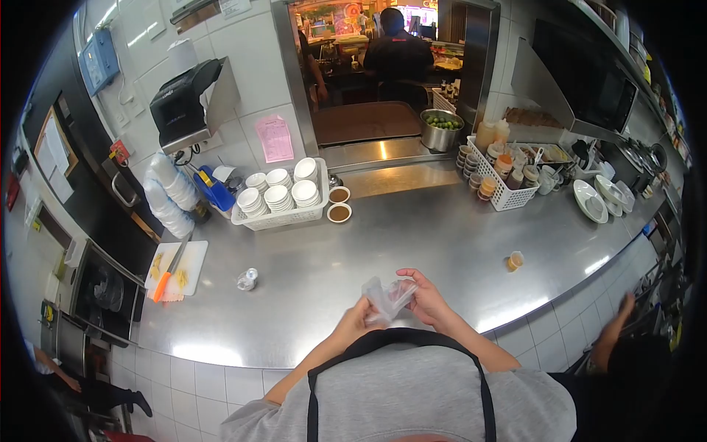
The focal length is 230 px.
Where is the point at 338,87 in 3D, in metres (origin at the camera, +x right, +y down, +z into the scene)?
(-0.138, -1.281, 1.837)

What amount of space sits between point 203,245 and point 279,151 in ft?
1.398

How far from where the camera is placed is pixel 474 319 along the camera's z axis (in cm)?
48.1

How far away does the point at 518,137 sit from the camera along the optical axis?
80.0cm

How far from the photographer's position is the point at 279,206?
65.1cm

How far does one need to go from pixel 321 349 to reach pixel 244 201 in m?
0.499

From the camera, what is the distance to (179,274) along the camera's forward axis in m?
0.596

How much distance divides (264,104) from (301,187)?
280 millimetres

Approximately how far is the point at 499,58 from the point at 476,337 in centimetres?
82.1

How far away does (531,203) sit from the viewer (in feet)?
2.232

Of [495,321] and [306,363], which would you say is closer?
[306,363]

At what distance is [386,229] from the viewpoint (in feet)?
2.117

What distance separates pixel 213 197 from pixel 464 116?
0.953 metres

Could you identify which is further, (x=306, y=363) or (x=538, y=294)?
(x=538, y=294)

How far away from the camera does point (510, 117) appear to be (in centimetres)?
65.6

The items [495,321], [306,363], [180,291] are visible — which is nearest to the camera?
[306,363]

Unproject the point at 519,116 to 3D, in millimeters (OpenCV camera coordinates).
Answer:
(663, -431, 646)

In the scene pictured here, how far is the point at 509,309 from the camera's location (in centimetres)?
46.5

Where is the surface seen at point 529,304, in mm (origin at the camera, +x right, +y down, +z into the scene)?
(487, 222, 455)

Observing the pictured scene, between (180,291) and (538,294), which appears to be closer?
(538,294)

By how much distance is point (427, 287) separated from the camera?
0.402 m

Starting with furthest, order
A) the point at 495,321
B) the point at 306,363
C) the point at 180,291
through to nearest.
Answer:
the point at 180,291
the point at 495,321
the point at 306,363

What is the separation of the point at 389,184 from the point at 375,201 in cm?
11.6
